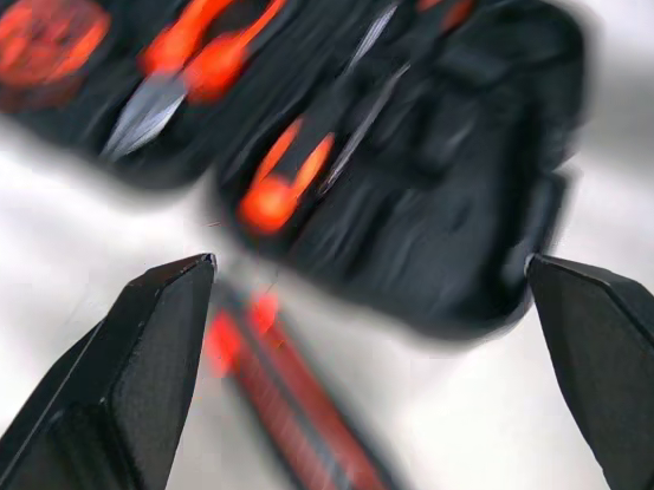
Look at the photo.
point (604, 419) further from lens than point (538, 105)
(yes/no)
no
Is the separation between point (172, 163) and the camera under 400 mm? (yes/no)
yes
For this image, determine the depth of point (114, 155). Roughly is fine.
191 mm
